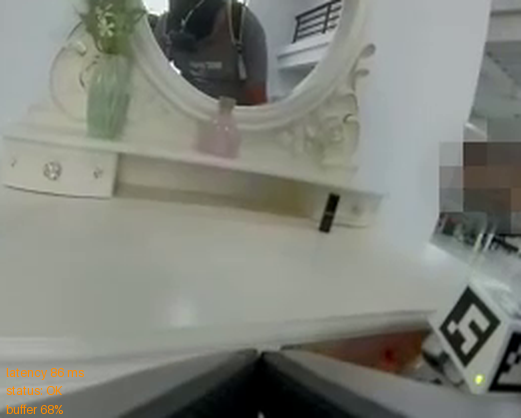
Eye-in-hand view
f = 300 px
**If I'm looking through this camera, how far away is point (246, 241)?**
The depth is 457 mm.

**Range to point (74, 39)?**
Around 446 mm.

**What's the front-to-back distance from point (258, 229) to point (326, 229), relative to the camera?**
Point (326, 229) sits 91 mm further back.

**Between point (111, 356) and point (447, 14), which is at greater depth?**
Farther: point (447, 14)

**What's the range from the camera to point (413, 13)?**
Roughly 683 mm.

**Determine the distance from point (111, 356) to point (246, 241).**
Best guess: 285 mm.

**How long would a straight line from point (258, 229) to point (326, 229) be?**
It comes to 167 mm.

